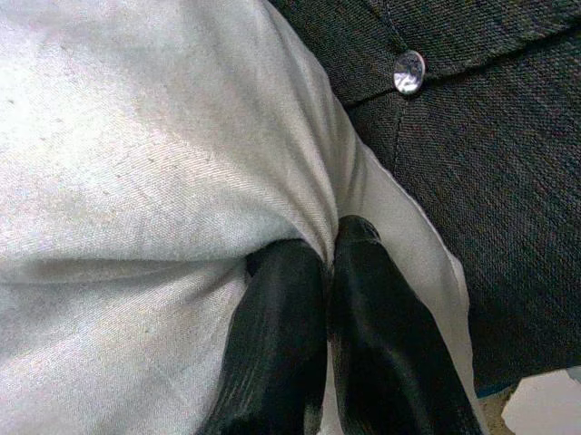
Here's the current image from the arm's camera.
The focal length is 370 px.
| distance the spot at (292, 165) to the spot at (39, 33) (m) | 0.06 |
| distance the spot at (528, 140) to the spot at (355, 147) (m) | 0.06 |
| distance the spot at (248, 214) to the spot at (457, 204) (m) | 0.10 |
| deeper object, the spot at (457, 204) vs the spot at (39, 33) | spot at (457, 204) |
